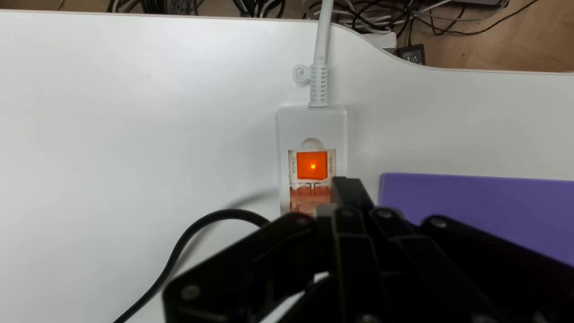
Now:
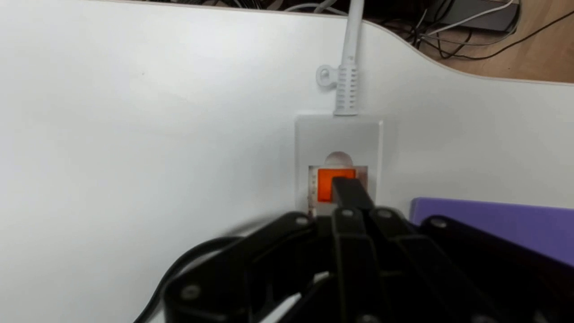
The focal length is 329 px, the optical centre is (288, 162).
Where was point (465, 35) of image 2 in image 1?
[458, 10]
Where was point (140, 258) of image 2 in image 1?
[153, 230]
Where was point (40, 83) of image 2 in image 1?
[61, 86]
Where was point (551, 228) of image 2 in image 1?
[497, 196]
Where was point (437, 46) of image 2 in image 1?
[430, 23]
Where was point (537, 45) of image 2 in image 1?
[530, 18]
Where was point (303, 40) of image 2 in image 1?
[281, 42]
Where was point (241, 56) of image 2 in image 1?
[229, 58]
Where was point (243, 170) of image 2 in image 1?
[236, 154]
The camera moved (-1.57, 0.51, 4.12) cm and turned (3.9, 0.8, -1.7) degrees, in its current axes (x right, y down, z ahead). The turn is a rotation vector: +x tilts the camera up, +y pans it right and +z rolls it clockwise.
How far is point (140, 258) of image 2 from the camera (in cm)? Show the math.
Match in image 1: (153, 230)
Lens distortion: small
With the camera's turn undone = (153, 230) rotated by (-3.9, -0.8, 1.7) degrees = (143, 250)
Parallax in y = 250 - 258 = -8 px, too small to triangulate
Depth ≈ 24.5 cm
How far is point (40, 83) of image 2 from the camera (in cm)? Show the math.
Match in image 1: (61, 86)
Lens distortion: small
With the camera's turn undone = (61, 86) rotated by (-3.9, -0.8, 1.7) degrees = (59, 102)
Parallax in x = 59 - 40 = 19 px
Pixels from centre = 59 - 288 = -229 px
Depth = (focal length × move right - pixels from centre × move ahead) / parallax = (329 × (-1.57) - (-229) × 4.12) / 19 = (-516.53 - (-943.48)) / 19 = 426.95 / 19 = 22.5 cm
